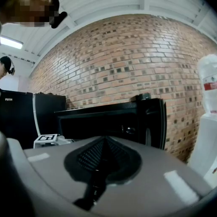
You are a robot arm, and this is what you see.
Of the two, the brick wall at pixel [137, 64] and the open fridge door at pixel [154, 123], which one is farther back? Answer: the brick wall
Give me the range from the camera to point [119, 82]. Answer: 55.1 cm
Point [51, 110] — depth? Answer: 49.6 cm
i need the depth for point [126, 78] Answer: 53.3 cm
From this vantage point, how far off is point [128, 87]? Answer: 53.8 cm
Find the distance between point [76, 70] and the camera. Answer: 64.7 cm
